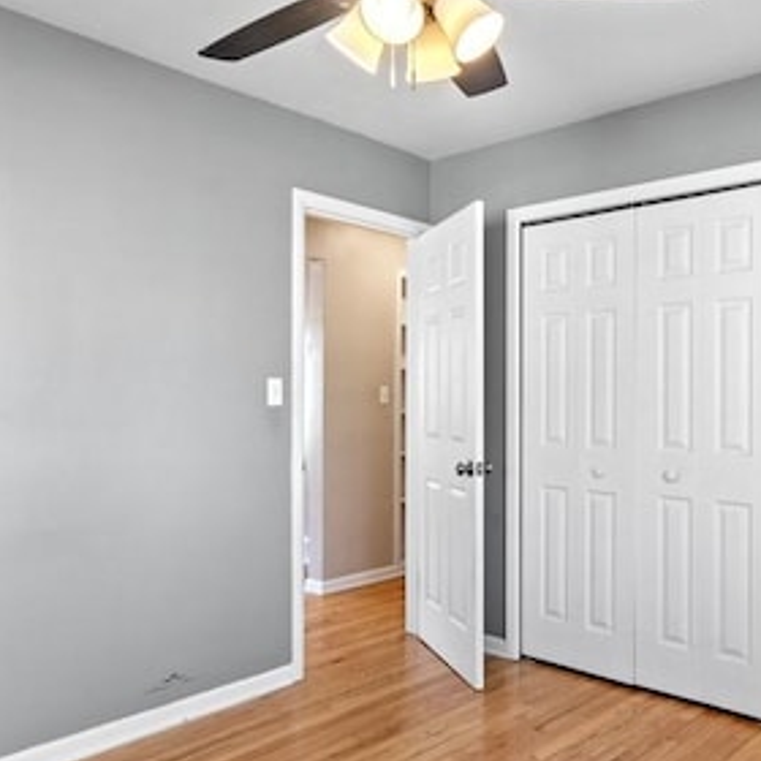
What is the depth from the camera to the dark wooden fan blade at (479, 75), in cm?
212.1
